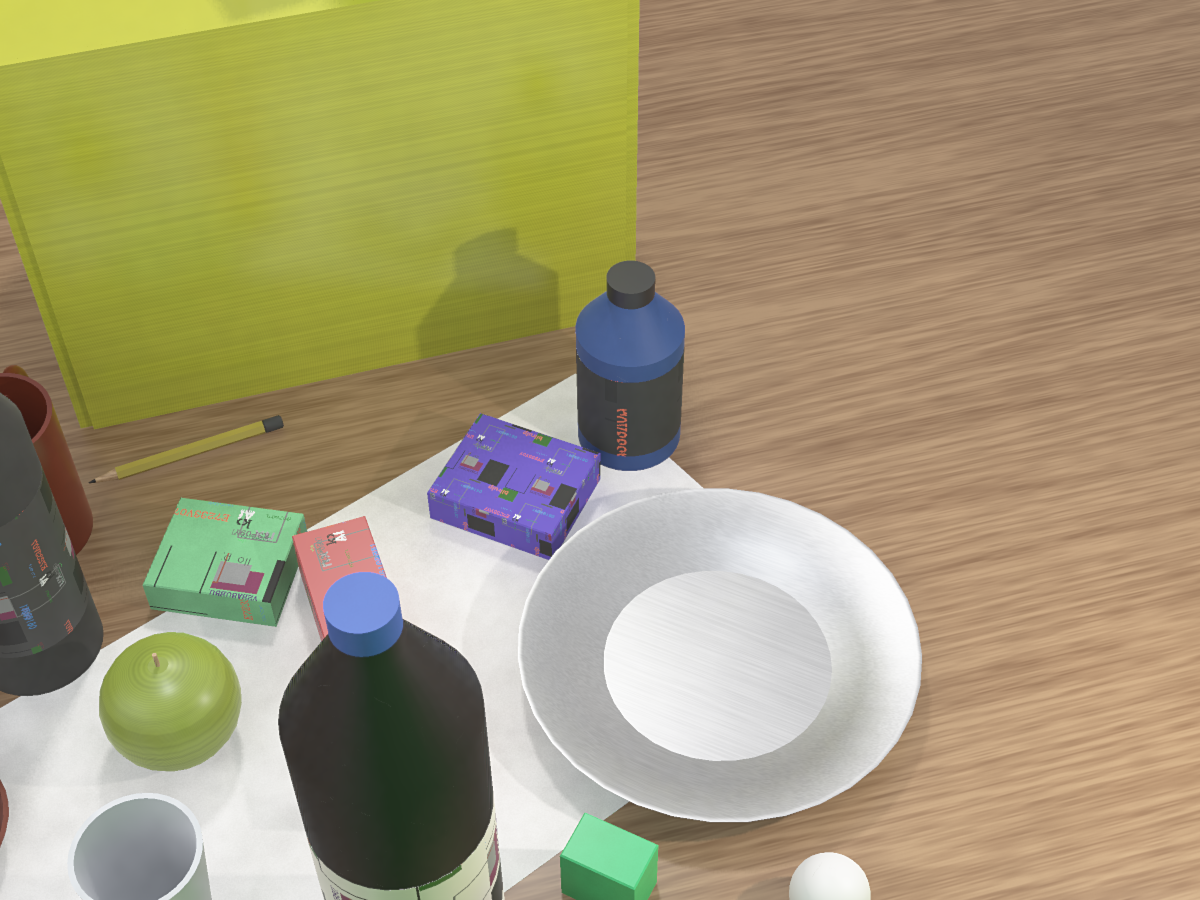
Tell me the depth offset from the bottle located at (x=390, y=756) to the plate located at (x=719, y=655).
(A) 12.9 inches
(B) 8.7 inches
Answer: (A)
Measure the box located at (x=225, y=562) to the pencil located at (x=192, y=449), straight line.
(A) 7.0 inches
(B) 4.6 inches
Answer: (B)
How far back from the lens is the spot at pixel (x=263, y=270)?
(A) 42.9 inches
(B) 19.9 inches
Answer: (A)
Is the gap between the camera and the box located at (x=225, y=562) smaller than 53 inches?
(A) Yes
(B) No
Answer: (A)
